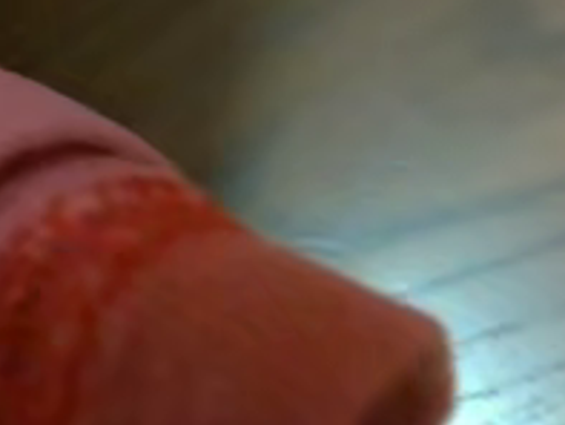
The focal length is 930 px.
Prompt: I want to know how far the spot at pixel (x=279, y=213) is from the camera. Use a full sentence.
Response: In this image, the depth of the spot at pixel (x=279, y=213) is roughly 23.4 cm.

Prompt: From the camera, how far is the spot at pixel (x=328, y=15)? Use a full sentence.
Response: The distance from the camera to the spot at pixel (x=328, y=15) is 22.0 cm.

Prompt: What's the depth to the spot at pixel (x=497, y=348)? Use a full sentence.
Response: The z-distance from the camera to the spot at pixel (x=497, y=348) is 25.2 cm.

